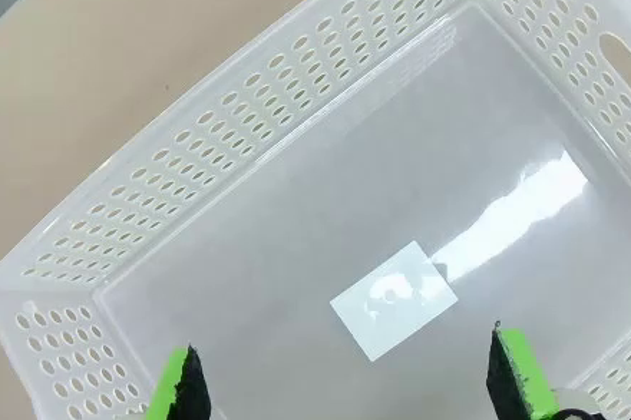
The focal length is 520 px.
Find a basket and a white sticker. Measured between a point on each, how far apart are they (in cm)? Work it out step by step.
Basket: pixel (426, 159), depth ≈ 24.6 cm
White sticker: pixel (405, 293), depth ≈ 23.9 cm
Gap in the image plane ≈ 6.4 cm
Depth gap = 24.6 - 23.9 = 0.7 cm
Distance = √(gap in the image plane² + depth gap²) = √(6.4² + 0.7²) = 6.4 cm
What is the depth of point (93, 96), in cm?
27.5
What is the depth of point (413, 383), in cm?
23.3
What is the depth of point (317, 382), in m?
0.239
